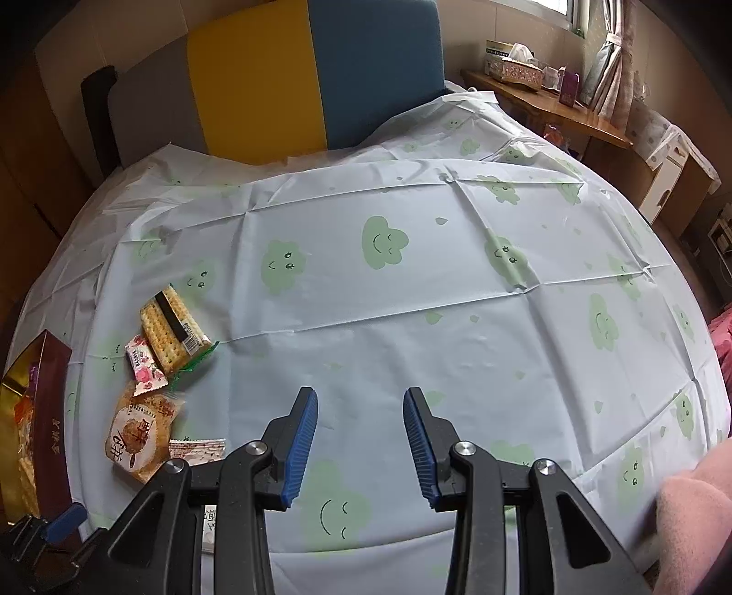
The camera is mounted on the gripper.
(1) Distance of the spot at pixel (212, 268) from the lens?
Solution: 10.3 in
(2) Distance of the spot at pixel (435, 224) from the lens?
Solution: 10.8 in
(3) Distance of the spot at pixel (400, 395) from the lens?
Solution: 7.5 in
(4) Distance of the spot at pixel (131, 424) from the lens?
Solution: 6.3 in
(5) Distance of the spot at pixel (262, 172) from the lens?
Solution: 26.8 in
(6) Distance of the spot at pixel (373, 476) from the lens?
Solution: 6.4 in
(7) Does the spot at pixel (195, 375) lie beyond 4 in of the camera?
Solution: Yep
